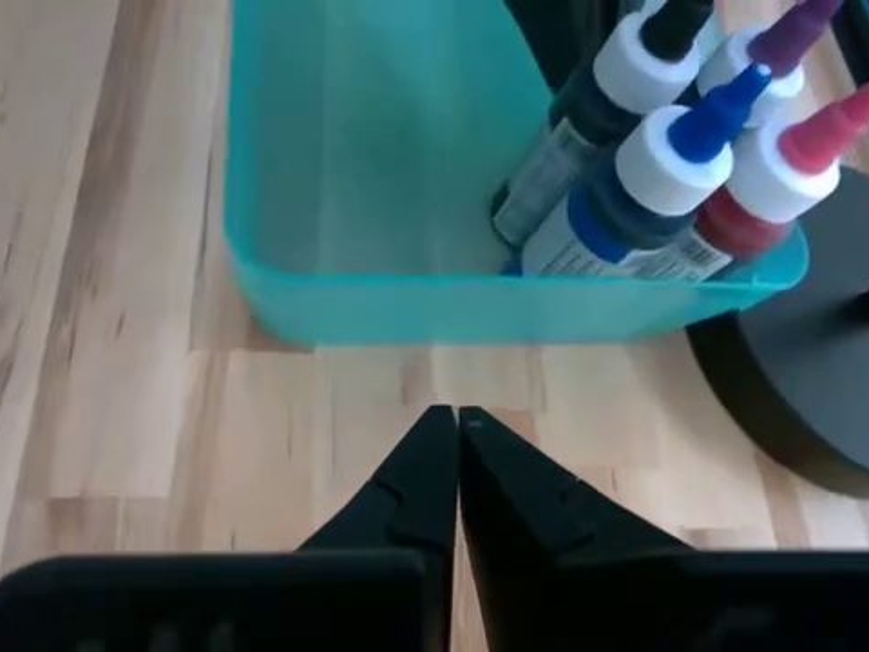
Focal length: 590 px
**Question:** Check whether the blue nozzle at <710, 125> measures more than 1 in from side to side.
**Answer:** No.

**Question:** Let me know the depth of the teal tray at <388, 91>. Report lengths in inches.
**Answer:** 10.5 in.

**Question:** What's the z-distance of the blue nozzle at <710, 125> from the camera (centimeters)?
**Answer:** 14.4 cm.

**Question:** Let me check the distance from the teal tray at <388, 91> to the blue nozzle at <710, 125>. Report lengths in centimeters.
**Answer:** 15.7 cm.

